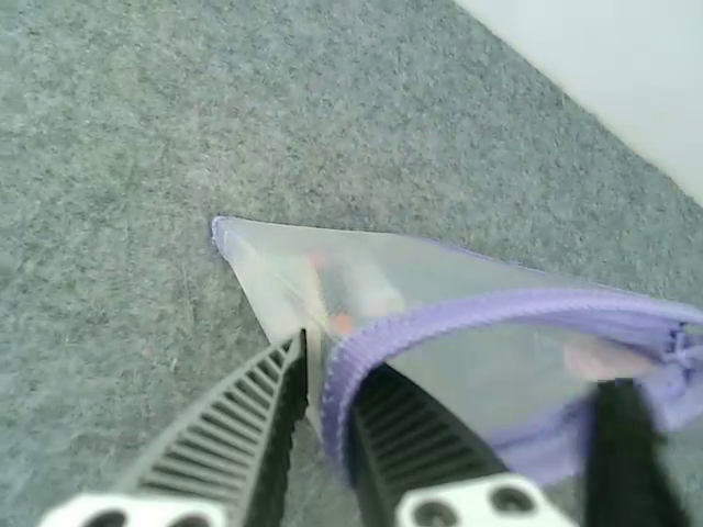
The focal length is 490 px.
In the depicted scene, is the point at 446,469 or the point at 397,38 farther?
the point at 397,38

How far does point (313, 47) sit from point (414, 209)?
13.7 cm

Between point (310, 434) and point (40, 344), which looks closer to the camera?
point (40, 344)

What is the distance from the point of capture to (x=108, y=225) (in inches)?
10.69

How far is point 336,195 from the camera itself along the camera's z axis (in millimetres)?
339

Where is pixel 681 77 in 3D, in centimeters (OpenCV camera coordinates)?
(27.6, -15.6, 41.4)

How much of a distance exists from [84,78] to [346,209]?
17.3 centimetres

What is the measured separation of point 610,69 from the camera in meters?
0.43

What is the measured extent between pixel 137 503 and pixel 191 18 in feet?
1.06

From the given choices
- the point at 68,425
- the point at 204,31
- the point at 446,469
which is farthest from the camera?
the point at 204,31

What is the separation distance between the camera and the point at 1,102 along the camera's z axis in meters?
0.26

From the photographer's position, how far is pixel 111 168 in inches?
10.96

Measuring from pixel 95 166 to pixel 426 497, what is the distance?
267mm

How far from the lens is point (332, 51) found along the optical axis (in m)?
0.36

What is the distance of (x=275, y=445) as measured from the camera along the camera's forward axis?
9.8 cm

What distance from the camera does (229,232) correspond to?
28.3 centimetres

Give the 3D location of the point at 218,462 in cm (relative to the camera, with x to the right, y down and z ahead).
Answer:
(-2.3, 3.5, 8.8)

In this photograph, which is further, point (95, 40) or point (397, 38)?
point (397, 38)

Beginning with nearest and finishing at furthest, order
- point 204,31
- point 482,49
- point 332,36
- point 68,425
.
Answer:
1. point 68,425
2. point 204,31
3. point 332,36
4. point 482,49

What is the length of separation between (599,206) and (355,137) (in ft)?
0.81

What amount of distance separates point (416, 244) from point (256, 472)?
0.27 metres

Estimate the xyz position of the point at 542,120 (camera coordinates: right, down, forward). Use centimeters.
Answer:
(17.2, -13.0, 44.7)

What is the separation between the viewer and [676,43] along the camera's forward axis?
15.39 inches
